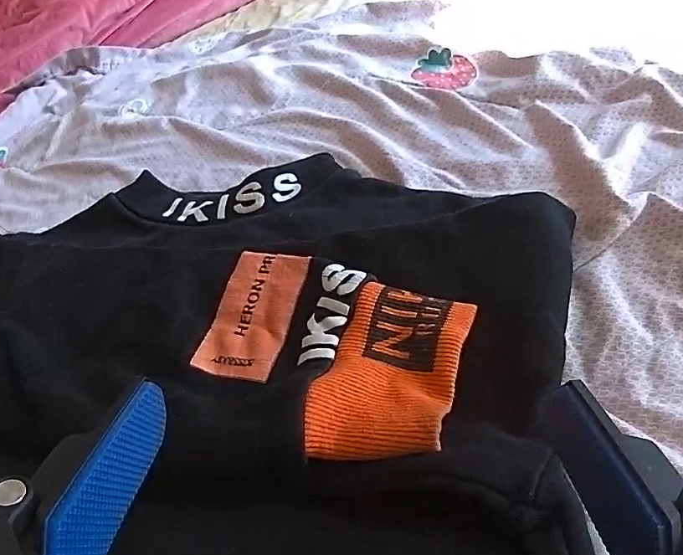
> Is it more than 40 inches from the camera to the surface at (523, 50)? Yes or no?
No
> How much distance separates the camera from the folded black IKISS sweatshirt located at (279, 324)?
About 9.4 inches
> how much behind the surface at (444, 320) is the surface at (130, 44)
About 21.2 inches
